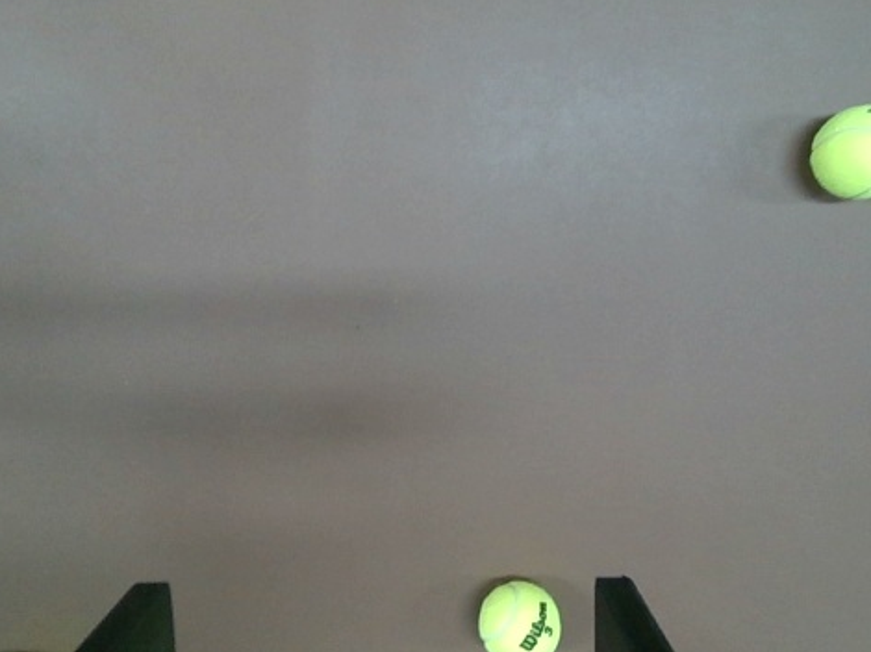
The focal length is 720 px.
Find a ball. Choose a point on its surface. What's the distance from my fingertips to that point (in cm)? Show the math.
Where the fingertips would meet: at (384, 589), depth ≈ 16.4 cm
Ball: at (519, 625), depth ≈ 57.5 cm
Forward = object depth - fingertip depth = 57.5 - 16.4 = 41.1 cm
Right of the fingertips ≈ 8.1 cm
Down from the fingertips ≈ 17.9 cm
Total distance = √(forward² + right² + down²) = √(41.1² + 8.1² + 17.9²) = 45.6 cm
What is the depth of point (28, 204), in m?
0.575
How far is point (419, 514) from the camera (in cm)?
61.6
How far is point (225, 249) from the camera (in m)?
0.577
